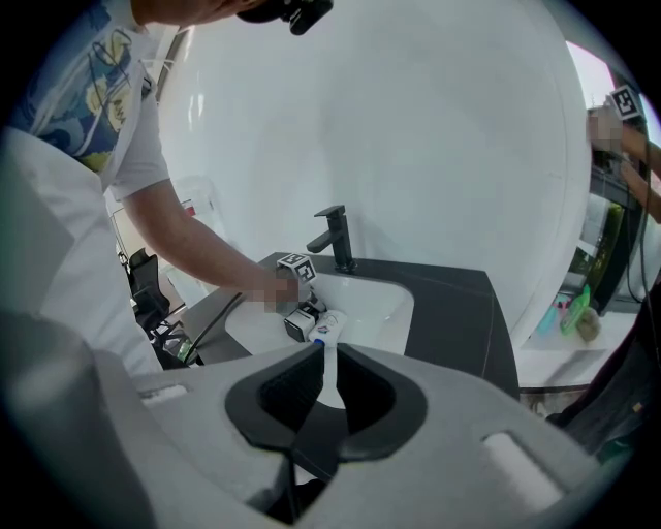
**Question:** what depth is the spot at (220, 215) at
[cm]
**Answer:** 82.3 cm.

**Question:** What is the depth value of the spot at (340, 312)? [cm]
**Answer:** 45.6 cm.

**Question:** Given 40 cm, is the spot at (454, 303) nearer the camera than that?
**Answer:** Yes.

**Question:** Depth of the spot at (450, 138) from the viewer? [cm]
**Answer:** 23.6 cm.

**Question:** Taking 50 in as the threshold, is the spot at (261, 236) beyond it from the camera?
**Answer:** No.

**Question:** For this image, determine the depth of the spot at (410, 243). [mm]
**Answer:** 401 mm.

